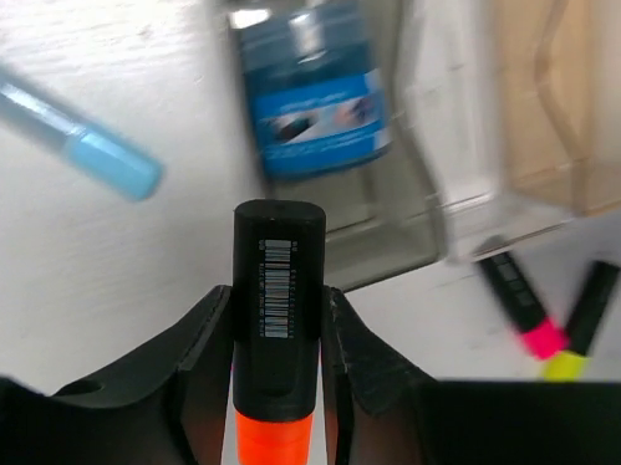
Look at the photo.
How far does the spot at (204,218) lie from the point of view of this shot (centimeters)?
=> 27.8 centimeters
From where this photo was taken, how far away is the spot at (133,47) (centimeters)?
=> 24.6 centimeters
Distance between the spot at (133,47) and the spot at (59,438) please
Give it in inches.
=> 9.5 inches
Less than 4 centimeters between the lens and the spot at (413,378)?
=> no
